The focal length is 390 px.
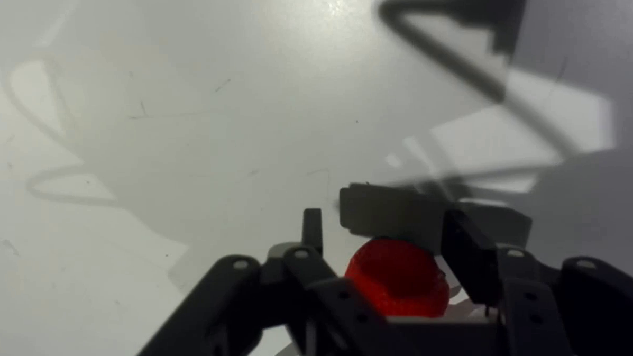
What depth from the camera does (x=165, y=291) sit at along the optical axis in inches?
10.33

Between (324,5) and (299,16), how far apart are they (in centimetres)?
1.2

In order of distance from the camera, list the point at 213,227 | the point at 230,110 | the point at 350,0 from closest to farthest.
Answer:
the point at 350,0, the point at 230,110, the point at 213,227

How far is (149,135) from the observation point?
21.6cm

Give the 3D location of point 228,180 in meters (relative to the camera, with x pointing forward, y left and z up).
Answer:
(0.210, 0.048, -0.001)

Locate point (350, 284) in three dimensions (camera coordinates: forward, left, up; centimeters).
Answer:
(10.1, -0.9, -2.8)

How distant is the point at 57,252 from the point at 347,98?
0.823ft

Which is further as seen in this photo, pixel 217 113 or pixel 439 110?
pixel 217 113

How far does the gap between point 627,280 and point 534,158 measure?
0.061m

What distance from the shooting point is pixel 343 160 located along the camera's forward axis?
0.607ft

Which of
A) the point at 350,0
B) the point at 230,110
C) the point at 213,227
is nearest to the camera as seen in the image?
the point at 350,0

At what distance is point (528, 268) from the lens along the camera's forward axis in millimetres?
117

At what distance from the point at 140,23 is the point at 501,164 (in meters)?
0.180

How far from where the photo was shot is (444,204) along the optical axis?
17.8cm

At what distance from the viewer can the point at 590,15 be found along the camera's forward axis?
136 mm

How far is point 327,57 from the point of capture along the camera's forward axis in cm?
16.9

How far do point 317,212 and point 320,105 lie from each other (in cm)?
5.2

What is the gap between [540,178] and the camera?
0.530ft

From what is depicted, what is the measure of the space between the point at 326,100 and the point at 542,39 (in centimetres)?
8.6

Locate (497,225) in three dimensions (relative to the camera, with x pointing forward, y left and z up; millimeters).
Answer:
(174, -81, -21)

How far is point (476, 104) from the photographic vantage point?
0.518 feet

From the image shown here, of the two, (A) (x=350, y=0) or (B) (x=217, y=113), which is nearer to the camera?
(A) (x=350, y=0)

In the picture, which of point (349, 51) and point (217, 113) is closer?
point (349, 51)
